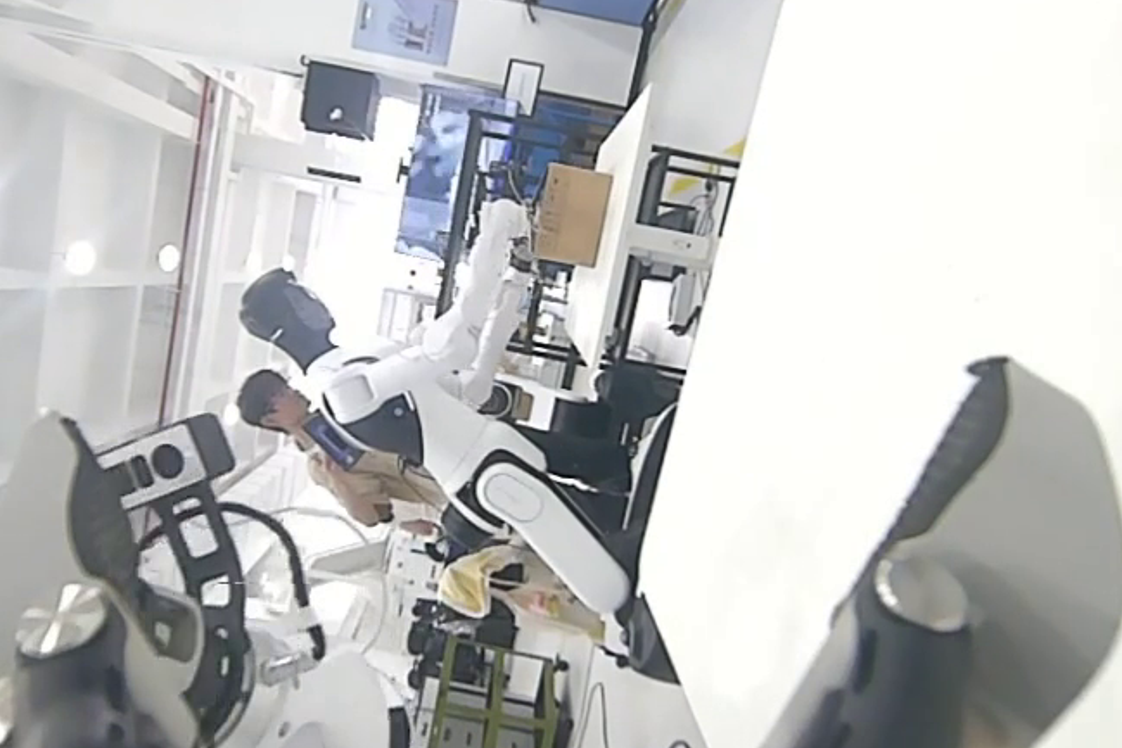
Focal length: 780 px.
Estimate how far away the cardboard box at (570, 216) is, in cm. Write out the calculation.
True size ≈ 22.7 cm
Opposite edges: (563, 262), (579, 168)
Size in the image = sqrt((579 - 563)^2 + (262 - 168)^2) = 95 px
Distance = focal length * true size / size in the image = 780 * 22.7 / 95 = 186.4 cm
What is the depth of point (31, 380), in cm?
414.6
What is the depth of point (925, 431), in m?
0.31
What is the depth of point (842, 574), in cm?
35.0
